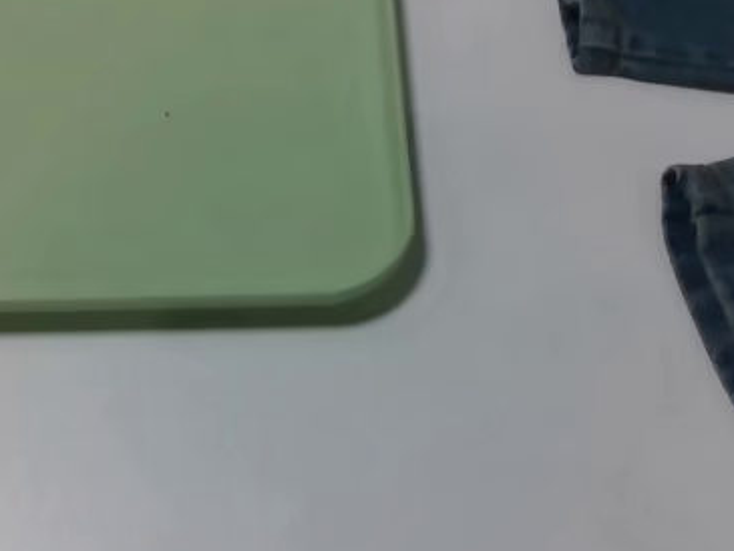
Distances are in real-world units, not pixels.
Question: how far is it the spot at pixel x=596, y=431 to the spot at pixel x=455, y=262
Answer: 0.068 metres.

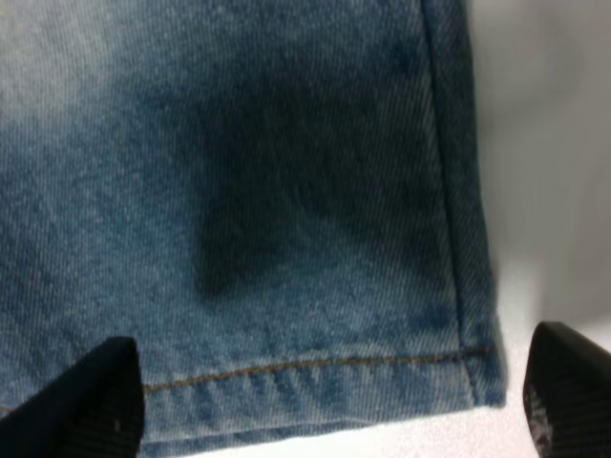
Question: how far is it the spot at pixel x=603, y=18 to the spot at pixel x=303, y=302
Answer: 0.083 metres.

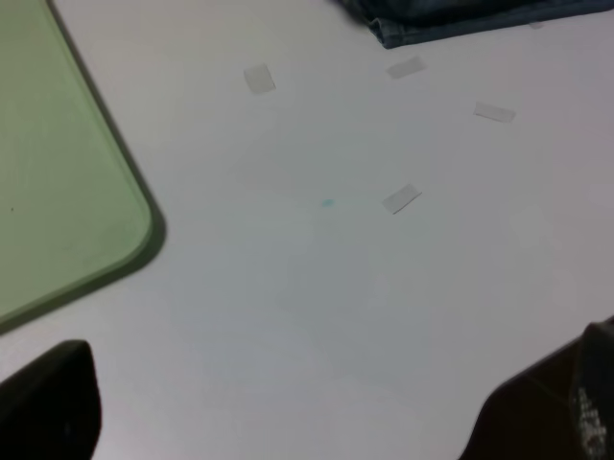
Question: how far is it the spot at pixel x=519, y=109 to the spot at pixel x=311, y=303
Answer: 0.217 metres.

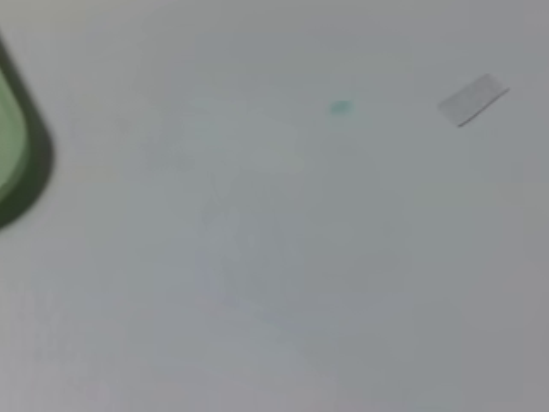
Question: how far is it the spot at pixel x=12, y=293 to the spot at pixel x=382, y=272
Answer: 0.121 metres.

